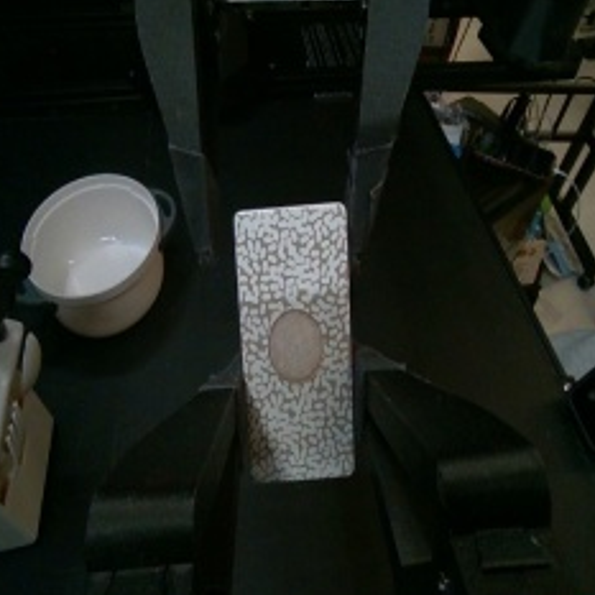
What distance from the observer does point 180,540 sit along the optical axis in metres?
0.068

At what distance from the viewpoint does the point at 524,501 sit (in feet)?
0.238

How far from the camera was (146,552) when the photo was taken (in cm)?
6.8

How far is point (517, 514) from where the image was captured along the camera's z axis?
73 mm
